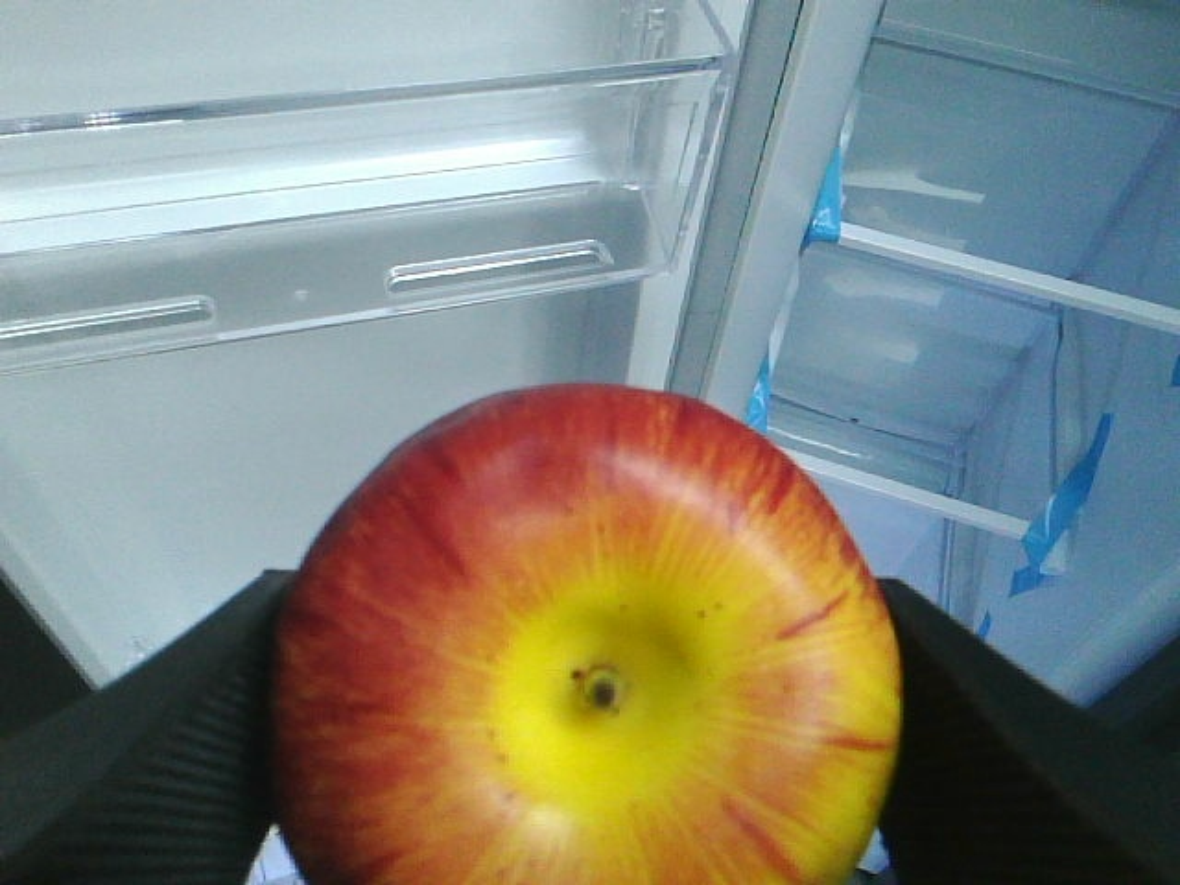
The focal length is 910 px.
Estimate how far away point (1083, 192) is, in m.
0.88
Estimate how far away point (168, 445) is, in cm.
42.5
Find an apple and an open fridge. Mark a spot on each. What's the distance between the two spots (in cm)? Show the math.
Apple: pixel (585, 646), depth: about 9.3 cm
Open fridge: pixel (959, 371), depth: about 107.2 cm
Gap in the image plane: about 44.5 cm
Depth gap = 107.2 - 9.3 = 97.9 cm
Total distance = sqrt(gap in the image plane^2 + depth gap^2) = sqrt(44.5^2 + 97.9^2) = 107.5 cm
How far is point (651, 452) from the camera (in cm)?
9.8
